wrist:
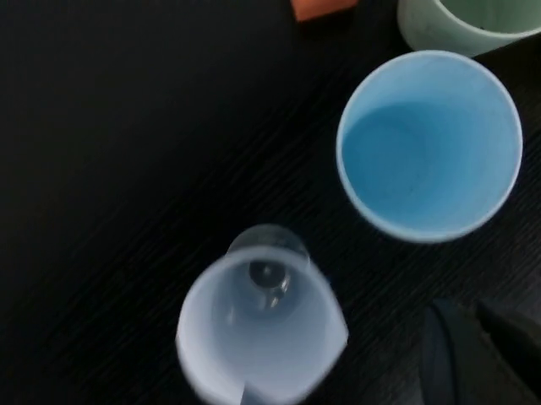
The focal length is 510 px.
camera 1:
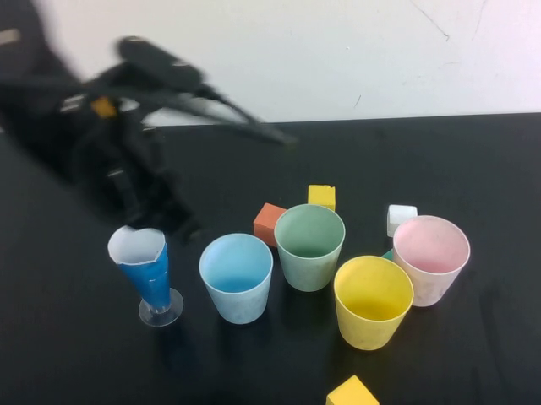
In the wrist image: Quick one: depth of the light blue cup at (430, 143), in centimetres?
29.8 cm

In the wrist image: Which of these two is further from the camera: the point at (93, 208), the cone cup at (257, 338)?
the point at (93, 208)

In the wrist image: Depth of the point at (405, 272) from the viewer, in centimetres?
30.5 cm

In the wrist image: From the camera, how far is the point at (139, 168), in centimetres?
31.2 cm

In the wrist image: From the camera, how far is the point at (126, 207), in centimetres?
31.1 cm

